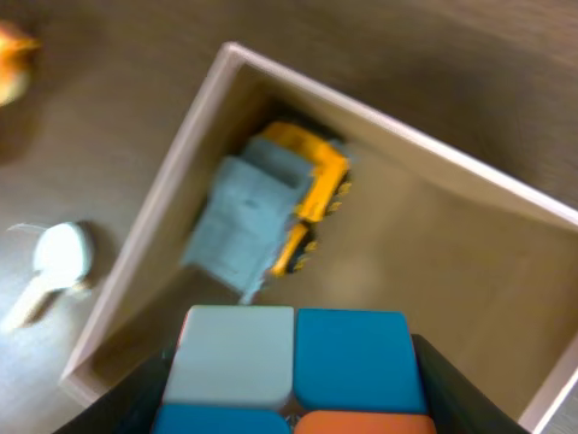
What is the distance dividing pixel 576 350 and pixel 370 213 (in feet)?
0.433

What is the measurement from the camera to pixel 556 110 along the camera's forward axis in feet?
0.783

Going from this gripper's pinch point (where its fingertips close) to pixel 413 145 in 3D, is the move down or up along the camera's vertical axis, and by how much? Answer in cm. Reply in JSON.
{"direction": "up", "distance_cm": 6.5}

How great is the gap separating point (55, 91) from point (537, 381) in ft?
1.264

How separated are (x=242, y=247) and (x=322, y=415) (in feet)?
0.491

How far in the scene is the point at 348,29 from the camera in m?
0.268

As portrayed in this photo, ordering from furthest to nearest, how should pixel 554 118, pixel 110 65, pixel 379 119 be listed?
pixel 110 65
pixel 554 118
pixel 379 119

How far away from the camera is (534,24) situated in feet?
0.794

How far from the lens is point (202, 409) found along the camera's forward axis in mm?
71

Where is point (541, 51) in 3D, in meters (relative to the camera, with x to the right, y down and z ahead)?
(0.155, -0.102, 0.241)

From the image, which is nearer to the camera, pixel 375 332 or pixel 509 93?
pixel 375 332

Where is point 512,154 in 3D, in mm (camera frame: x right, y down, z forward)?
(139, -39, 244)

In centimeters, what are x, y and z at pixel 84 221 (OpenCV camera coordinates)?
(-16.6, 0.3, 31.3)

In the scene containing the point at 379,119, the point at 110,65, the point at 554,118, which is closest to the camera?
the point at 379,119

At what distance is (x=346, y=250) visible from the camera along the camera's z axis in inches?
10.45

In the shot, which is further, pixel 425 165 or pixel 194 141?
pixel 425 165

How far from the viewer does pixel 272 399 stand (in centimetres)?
7.2

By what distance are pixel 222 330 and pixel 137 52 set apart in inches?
11.43

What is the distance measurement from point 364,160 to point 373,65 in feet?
0.214

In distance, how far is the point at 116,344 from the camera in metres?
0.216

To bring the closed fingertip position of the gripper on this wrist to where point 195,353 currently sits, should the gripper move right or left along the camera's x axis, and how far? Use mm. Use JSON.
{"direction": "left", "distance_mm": 17}

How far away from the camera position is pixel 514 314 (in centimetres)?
24.1

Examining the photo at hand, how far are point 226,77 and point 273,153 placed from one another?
4.6cm

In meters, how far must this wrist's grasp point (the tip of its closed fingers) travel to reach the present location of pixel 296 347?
0.017

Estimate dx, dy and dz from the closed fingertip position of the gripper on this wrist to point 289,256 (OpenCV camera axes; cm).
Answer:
(0.3, -1.1, 14.3)

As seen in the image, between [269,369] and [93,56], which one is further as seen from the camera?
[93,56]

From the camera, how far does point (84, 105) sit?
0.315 meters
